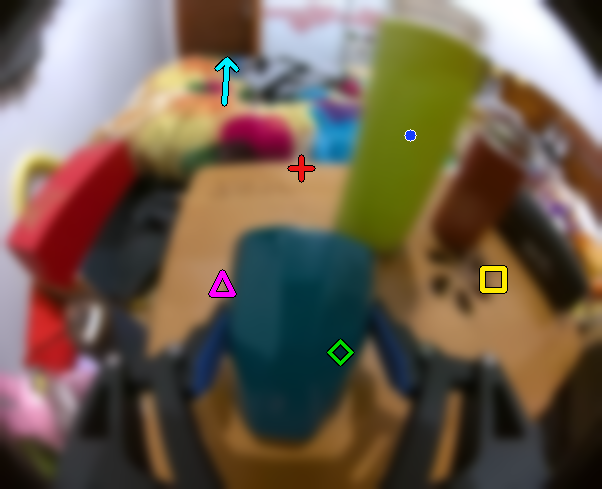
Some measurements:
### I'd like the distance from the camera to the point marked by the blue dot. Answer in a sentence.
The camera is 9.9 cm from the point marked by the blue dot.

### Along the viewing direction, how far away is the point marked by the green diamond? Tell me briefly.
Looks like 8.1 cm.

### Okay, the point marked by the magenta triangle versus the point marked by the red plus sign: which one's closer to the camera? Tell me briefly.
Going with the point marked by the magenta triangle.

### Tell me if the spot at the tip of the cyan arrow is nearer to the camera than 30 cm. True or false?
False.

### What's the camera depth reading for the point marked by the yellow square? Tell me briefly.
Close to 17.3 cm.

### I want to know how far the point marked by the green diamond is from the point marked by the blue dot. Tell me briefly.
Roughly 10.6 cm in a straight line.

